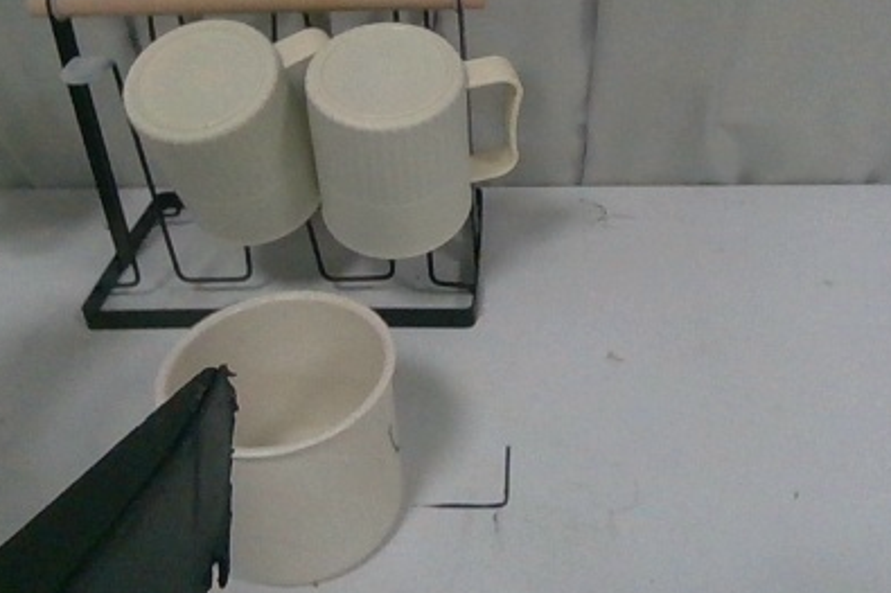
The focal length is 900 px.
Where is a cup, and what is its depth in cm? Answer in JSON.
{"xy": [210, 98], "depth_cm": 42.0}
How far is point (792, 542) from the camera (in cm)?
38.1
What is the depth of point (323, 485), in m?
0.337
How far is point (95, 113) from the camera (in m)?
0.495
